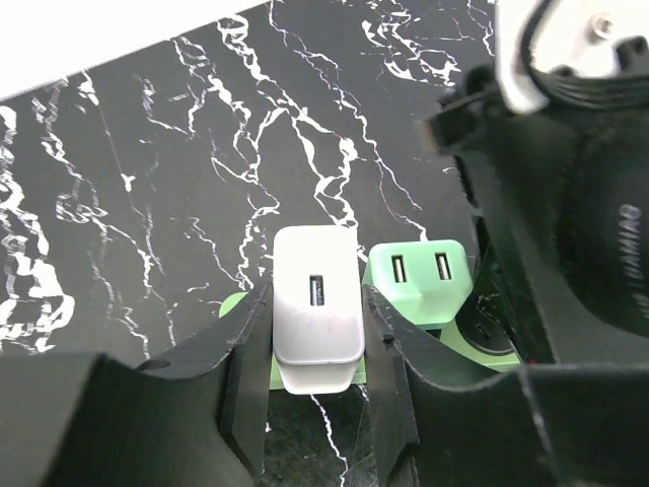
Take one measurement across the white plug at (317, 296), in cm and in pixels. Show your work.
True size ≈ 6.3 cm
Opposite edges: (315, 227), (320, 393)
Apparent size = √((320 - 315)² + (393 - 227)²) = 166 px
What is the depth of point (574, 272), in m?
0.088
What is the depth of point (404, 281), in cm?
16.3
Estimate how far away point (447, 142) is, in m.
0.089
